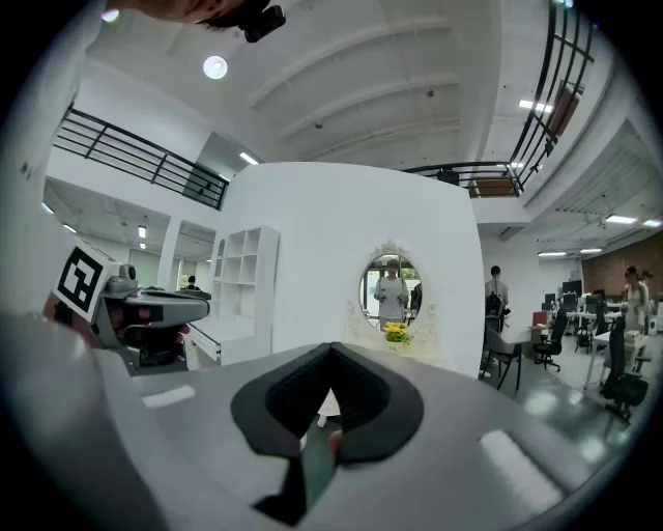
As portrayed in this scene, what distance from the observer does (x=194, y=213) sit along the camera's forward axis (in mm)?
2405

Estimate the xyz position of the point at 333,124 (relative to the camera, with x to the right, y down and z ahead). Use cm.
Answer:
(5.0, -411.8, 370.1)

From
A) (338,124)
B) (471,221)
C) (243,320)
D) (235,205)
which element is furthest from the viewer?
(338,124)

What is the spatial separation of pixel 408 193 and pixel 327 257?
0.887 m

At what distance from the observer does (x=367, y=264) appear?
1186 millimetres

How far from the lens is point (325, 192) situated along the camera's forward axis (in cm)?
154.9

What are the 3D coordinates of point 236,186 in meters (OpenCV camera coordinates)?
(-1.972, -1.639, 2.769)

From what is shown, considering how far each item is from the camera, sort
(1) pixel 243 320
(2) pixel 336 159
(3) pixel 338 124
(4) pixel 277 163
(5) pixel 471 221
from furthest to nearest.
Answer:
(2) pixel 336 159 > (3) pixel 338 124 > (4) pixel 277 163 > (1) pixel 243 320 > (5) pixel 471 221

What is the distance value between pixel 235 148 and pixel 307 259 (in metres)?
4.759

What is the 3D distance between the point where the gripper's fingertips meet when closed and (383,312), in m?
1.104

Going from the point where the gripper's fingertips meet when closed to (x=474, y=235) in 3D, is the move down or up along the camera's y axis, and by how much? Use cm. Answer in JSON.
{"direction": "up", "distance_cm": 26.3}

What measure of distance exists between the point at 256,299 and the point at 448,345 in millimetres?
1662

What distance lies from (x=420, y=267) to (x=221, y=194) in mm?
4180

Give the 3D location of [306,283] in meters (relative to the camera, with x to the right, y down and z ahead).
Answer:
(-0.237, 0.178, 1.449)

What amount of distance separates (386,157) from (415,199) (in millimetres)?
4642

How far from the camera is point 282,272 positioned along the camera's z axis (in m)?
1.646

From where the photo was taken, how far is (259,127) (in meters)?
3.580

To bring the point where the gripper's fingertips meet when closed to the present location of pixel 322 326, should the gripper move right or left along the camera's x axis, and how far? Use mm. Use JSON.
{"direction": "left", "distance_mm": 67}

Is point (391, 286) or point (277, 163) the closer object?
point (391, 286)

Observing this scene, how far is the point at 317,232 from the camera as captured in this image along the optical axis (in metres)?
1.492

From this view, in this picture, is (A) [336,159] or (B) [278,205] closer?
(B) [278,205]

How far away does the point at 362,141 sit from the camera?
13.527ft

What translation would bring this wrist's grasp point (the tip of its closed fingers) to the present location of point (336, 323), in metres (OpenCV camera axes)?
(0.046, 0.418, 1.111)

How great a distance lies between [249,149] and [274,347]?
500.2cm

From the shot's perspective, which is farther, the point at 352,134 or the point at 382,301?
the point at 352,134

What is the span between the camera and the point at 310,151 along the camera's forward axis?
4.706 meters

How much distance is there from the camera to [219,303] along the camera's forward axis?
179.8cm
